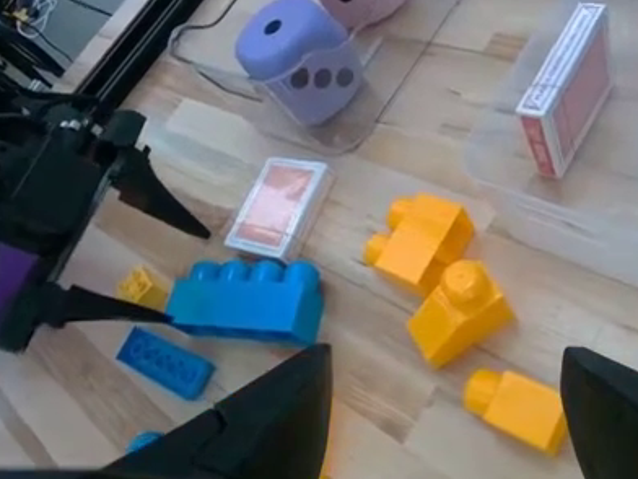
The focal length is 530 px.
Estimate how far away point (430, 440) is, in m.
0.33
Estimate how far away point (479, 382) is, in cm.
30.6
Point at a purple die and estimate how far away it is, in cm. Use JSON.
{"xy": [295, 52], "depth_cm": 42.4}
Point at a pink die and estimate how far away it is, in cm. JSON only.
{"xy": [353, 4], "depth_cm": 49.5}
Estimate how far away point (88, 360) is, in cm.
48.1
